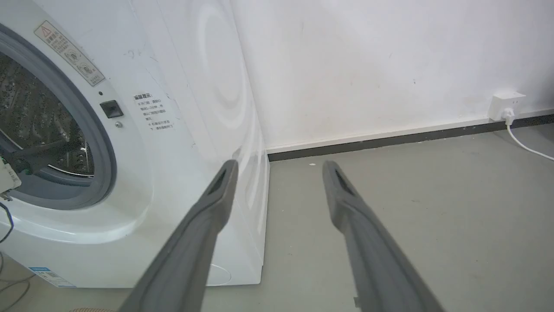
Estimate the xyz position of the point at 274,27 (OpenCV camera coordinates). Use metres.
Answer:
(-0.002, -0.396, 0.659)

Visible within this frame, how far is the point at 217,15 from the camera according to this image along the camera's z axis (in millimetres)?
468

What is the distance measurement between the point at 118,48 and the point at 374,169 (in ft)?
2.632

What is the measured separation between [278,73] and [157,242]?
606 millimetres

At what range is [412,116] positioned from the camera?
0.804 meters

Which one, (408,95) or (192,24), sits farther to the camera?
(408,95)

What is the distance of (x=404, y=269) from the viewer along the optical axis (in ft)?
0.197

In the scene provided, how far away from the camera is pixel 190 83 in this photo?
0.962ft

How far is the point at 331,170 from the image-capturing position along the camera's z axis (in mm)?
102

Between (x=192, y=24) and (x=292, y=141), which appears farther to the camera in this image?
(x=292, y=141)

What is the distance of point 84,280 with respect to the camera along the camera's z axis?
1.770 feet

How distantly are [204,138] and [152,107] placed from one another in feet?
0.269

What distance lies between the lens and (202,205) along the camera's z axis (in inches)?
3.19

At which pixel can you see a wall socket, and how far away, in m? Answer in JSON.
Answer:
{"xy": [504, 106], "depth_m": 0.747}

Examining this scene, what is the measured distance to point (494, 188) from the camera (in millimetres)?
615

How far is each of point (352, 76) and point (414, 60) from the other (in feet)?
0.692

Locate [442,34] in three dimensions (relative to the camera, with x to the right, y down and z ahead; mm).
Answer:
(539, -386, 655)

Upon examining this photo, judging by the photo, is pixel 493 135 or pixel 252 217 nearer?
pixel 252 217
